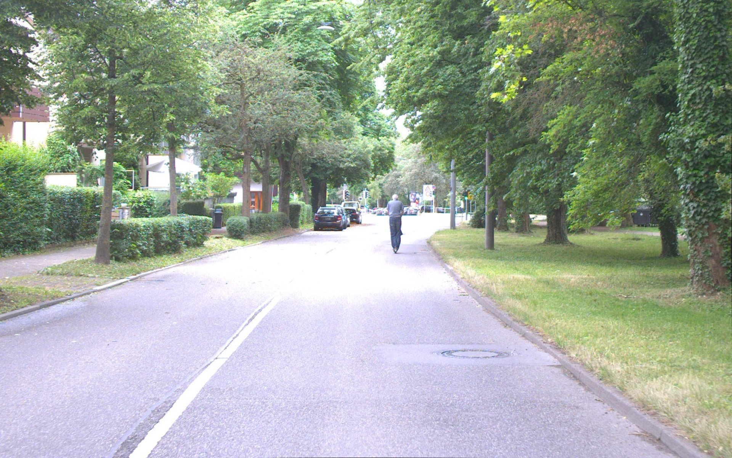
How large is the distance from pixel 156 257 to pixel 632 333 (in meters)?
19.2

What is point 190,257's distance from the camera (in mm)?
35001

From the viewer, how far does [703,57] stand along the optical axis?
18.3 m

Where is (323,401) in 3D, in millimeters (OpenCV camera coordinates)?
(-313, 1370, 10188)

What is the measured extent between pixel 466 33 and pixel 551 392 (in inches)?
1073

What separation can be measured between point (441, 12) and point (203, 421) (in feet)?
93.8

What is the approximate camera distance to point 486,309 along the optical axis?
65.3 ft

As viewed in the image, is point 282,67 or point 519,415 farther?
point 282,67

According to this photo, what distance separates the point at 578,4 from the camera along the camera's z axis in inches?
952

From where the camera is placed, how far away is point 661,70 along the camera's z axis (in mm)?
21408

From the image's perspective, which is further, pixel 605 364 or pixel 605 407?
pixel 605 364

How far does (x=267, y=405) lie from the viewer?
10107 mm

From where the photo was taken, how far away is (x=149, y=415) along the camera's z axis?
9519 millimetres

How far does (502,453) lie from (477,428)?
87 centimetres

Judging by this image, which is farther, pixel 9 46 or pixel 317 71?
pixel 317 71

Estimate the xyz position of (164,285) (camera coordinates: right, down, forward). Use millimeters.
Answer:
(-3805, 1163, 24942)

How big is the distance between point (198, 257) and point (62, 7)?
15227 millimetres

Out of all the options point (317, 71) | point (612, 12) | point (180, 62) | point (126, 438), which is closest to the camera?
point (126, 438)

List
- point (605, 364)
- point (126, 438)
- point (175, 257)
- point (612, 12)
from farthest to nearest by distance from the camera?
point (175, 257) > point (612, 12) > point (605, 364) > point (126, 438)

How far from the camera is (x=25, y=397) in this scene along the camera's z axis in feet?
34.4

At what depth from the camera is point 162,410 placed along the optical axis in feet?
31.9

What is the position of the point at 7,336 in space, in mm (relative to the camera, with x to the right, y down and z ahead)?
(-4191, 1306, 15395)

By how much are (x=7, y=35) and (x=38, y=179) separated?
1608 centimetres
